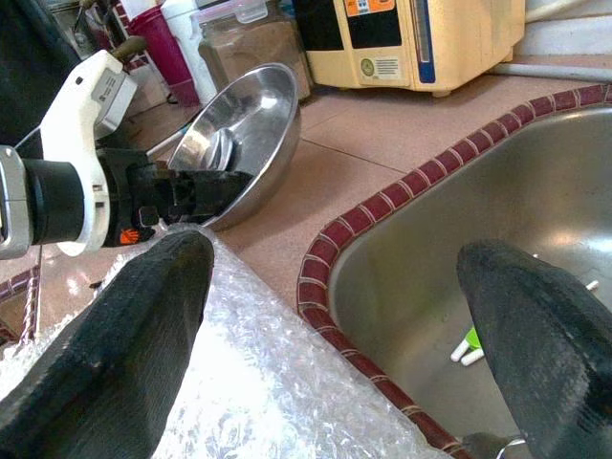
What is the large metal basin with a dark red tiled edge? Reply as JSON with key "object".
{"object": "sink"}
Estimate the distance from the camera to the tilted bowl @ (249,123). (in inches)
The depth is 14.3 in.
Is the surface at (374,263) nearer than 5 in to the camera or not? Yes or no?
no
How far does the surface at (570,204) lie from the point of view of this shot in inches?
13.8 in or so.
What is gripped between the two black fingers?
nothing
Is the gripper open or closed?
open
